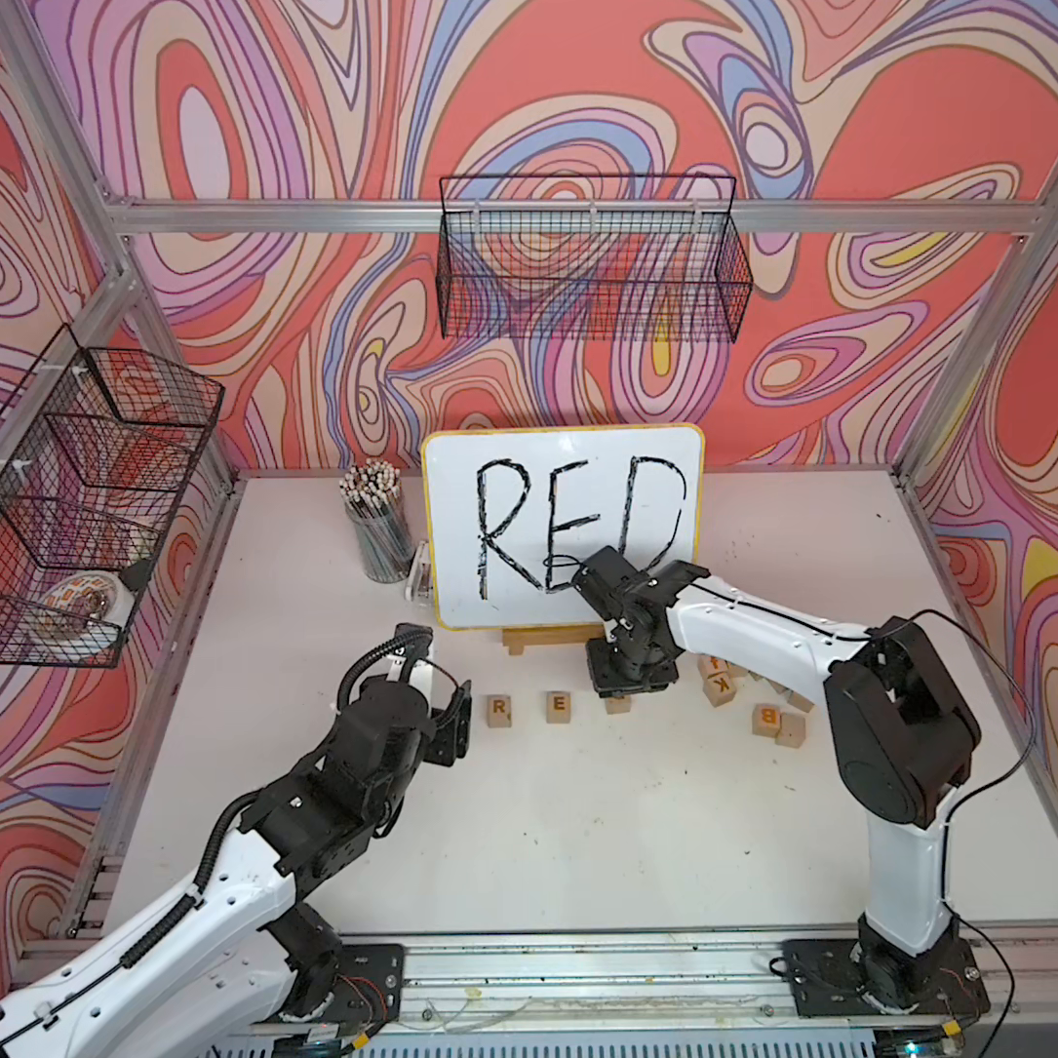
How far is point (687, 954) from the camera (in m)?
0.775
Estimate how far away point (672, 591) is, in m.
0.679
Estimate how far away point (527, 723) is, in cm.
93.6
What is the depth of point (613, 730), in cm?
92.8
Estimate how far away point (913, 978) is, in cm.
64.6
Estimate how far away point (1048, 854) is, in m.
0.844
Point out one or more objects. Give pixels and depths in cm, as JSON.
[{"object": "wooden block letter R", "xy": [499, 711], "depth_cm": 91.8}, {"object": "aluminium base rail", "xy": [346, 1010], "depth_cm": 72.9}, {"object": "cup of pencils", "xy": [372, 493], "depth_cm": 94.7}]
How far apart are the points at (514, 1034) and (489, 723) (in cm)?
33.5
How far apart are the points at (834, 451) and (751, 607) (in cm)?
75.6
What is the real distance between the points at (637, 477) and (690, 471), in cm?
6.7
